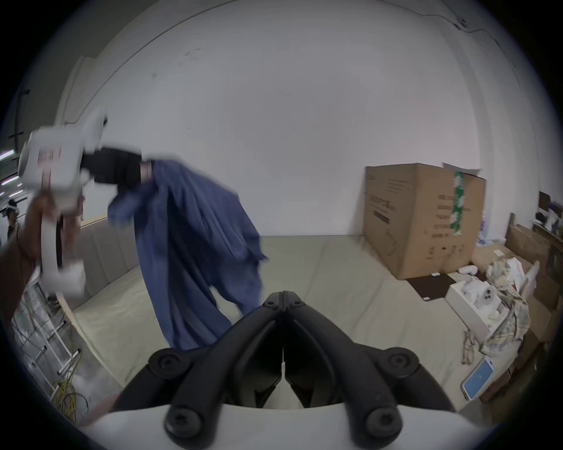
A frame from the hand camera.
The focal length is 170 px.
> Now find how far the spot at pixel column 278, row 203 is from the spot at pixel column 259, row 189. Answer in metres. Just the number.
0.171
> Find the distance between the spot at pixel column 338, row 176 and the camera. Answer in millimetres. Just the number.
1084
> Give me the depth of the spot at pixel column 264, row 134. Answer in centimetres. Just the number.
106.2
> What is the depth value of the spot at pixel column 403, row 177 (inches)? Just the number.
22.5
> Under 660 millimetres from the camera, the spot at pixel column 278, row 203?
nope
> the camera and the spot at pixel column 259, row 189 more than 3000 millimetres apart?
nope
